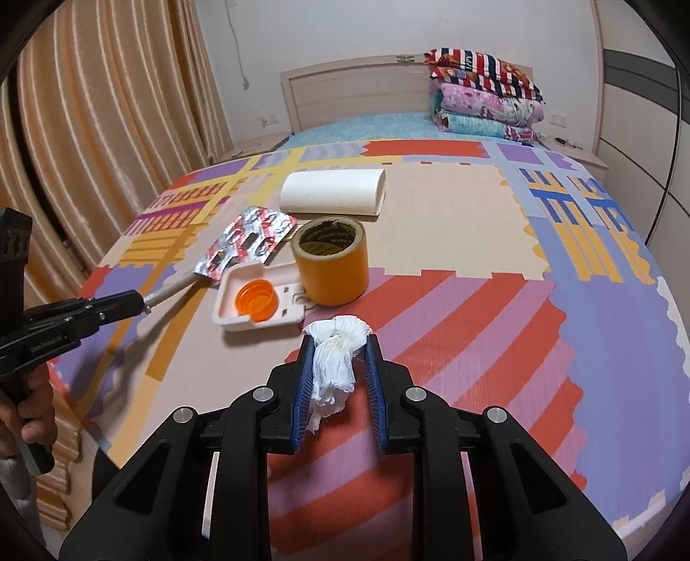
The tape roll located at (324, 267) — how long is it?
about 6.0 cm

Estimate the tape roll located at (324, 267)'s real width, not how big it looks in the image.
about 4.3 cm

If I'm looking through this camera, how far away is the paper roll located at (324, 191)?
about 23.7 cm

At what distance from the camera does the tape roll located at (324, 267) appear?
about 15.3 cm

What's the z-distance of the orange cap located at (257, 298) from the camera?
about 17.9 cm

